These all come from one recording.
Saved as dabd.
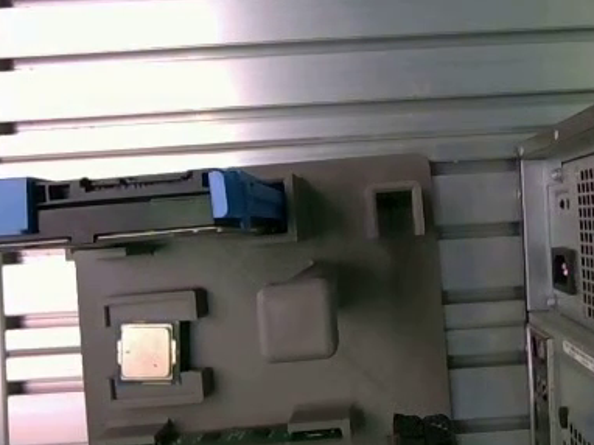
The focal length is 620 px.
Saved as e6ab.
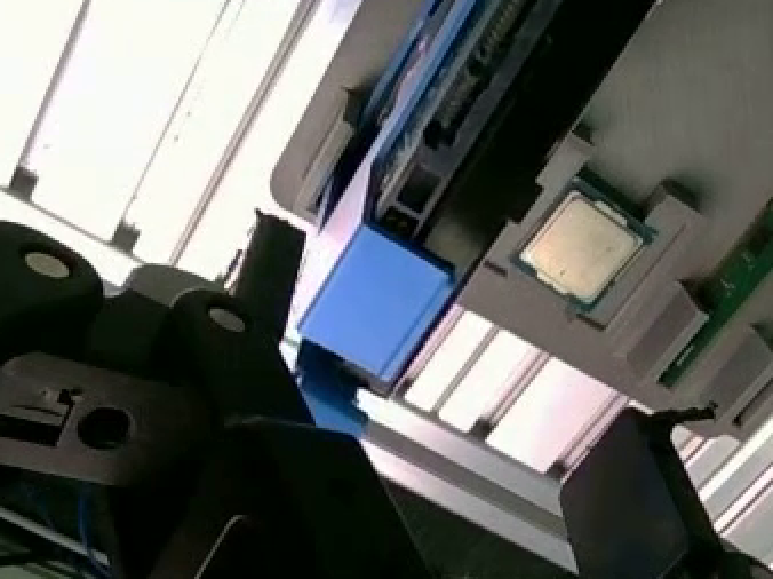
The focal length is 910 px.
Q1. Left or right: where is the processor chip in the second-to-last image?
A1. Left

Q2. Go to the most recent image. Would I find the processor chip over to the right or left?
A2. Right

